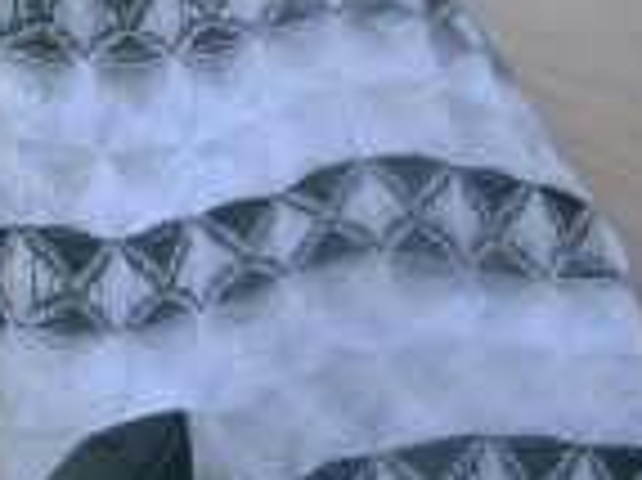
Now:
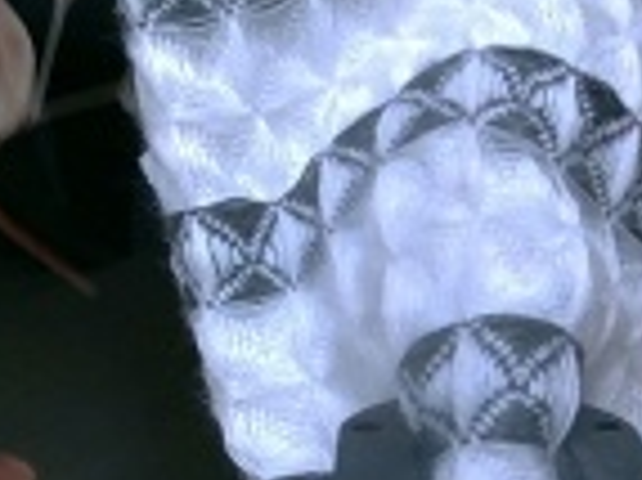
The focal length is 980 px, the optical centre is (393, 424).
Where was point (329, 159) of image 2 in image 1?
moved
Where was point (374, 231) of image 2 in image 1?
moved
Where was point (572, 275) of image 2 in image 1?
moved
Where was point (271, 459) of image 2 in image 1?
moved
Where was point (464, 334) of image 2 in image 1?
moved
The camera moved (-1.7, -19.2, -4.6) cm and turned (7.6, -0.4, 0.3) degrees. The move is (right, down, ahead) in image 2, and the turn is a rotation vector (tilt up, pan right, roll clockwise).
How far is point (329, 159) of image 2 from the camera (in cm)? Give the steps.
Match in image 1: it moved, so can't triangulate
Depth: about 10.8 cm
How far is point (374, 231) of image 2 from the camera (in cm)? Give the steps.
Match in image 1: it moved, so can't triangulate
Depth: about 10.1 cm
